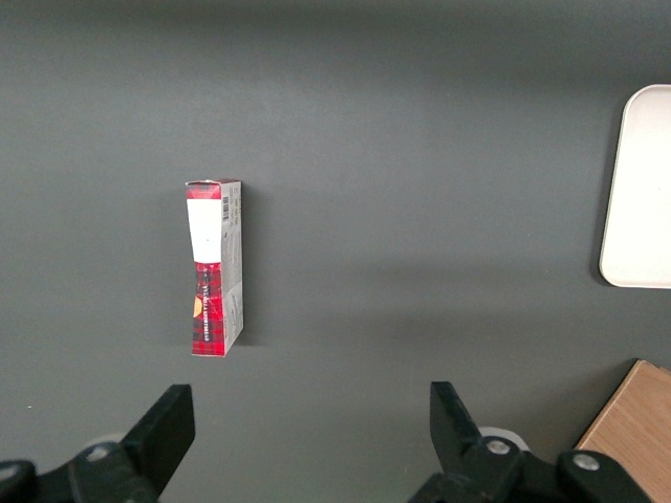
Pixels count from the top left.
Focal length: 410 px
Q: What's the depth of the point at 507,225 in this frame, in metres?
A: about 0.543 metres
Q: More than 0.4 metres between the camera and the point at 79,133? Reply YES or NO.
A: YES
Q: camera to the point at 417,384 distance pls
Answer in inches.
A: about 23.3 inches
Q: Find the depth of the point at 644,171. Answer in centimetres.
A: about 52.9 centimetres
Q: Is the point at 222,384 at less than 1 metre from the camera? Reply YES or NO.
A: YES
